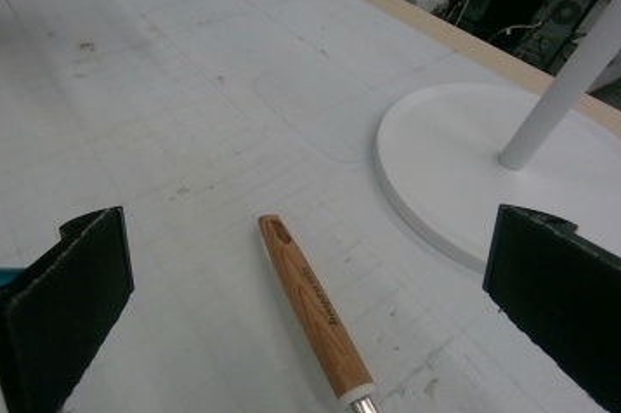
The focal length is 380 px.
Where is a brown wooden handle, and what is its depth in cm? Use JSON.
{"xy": [332, 344], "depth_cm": 18.7}
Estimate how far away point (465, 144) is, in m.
0.293
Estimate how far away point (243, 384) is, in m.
0.192
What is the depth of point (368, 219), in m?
0.261
